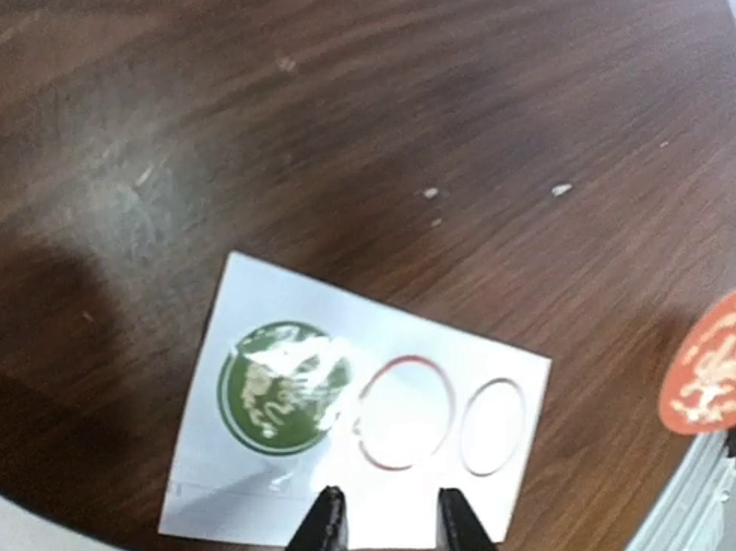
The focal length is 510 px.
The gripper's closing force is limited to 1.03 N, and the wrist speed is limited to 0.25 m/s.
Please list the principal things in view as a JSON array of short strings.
["brown wood-grain surface", "white sheet", "green disc with a pale design", "red circular outline", "grey circular outline", "orange-red rounded object with a pale design", "dark gripper fingers"]
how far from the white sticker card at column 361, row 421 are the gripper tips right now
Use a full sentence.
The straight-line distance between the gripper tips and the white sticker card at column 361, row 421 is 33 millimeters.
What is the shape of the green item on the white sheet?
The green item is round.
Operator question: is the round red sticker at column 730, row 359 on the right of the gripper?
yep
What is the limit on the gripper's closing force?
1.03 N
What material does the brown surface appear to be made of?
Wood or wood-grain laminate
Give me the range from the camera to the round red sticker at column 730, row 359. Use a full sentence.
The distance from the camera to the round red sticker at column 730, row 359 is 66 millimeters.
